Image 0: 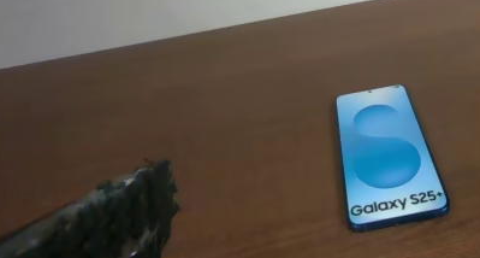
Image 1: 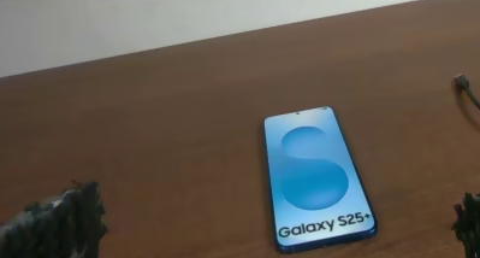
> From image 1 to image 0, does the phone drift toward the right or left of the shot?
Right
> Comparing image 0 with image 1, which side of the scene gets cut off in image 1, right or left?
Left
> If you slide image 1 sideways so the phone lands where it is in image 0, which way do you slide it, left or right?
Right
